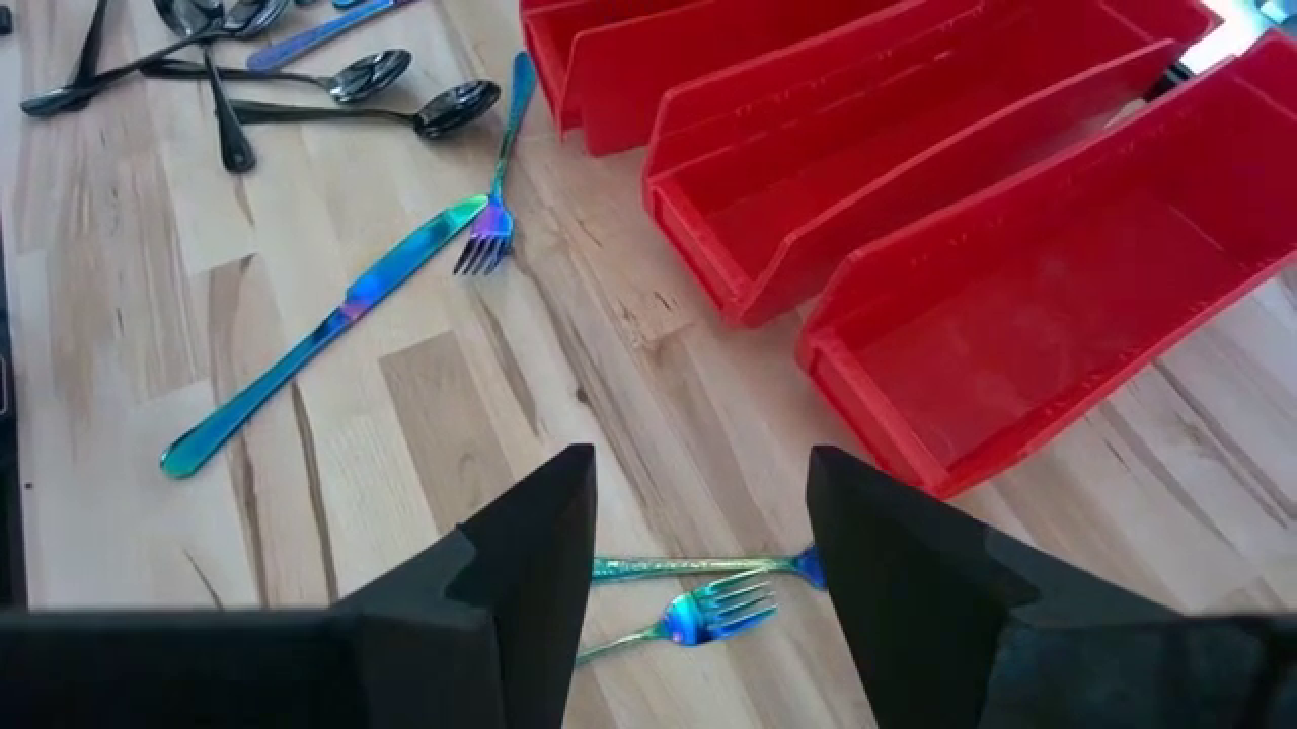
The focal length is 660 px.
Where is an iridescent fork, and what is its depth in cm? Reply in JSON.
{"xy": [489, 246], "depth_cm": 39.3}
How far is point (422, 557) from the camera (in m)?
0.067
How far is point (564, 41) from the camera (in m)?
0.414
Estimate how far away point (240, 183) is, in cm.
42.0
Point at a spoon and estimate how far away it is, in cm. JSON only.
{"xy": [371, 73], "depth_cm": 44.4}
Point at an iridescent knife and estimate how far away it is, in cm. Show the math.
Location: (195, 446)
Edge pixels: (167, 473), (472, 196)
Size in pixels = √((472 − 167)² + (473 − 196)²) = 412 px
Real size ≈ 22.3 cm
Distance from the camera = focal length × real size / size in pixels = 660 × 22.3 / 412 = 35.7 cm
